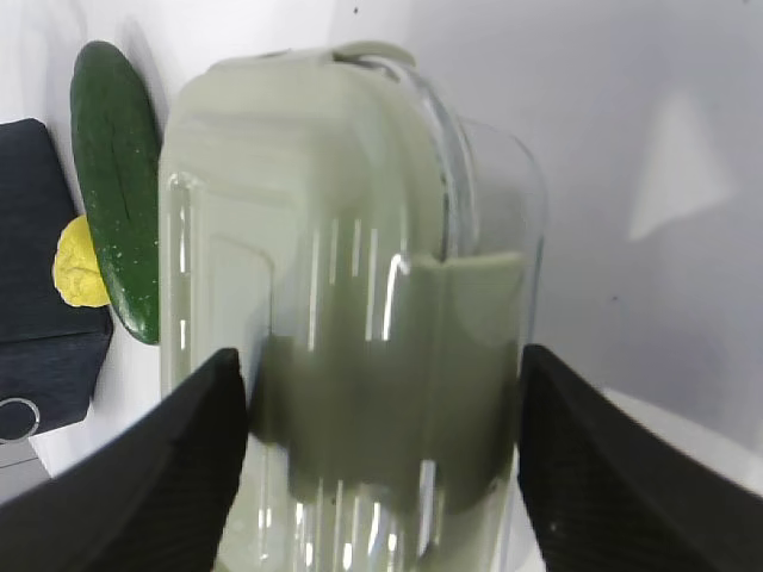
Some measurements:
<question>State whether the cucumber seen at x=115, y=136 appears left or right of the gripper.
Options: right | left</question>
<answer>left</answer>
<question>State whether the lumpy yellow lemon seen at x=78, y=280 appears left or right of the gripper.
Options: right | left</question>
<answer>left</answer>
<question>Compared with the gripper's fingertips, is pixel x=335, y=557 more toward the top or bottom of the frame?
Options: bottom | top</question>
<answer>bottom</answer>
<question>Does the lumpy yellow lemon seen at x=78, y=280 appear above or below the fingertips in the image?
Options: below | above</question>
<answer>above</answer>
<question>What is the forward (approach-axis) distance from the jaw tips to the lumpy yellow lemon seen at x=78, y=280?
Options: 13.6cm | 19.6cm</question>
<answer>19.6cm</answer>
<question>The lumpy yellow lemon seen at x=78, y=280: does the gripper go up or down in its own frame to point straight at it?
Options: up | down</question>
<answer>down</answer>
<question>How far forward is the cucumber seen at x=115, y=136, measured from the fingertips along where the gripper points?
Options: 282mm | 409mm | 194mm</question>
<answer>194mm</answer>
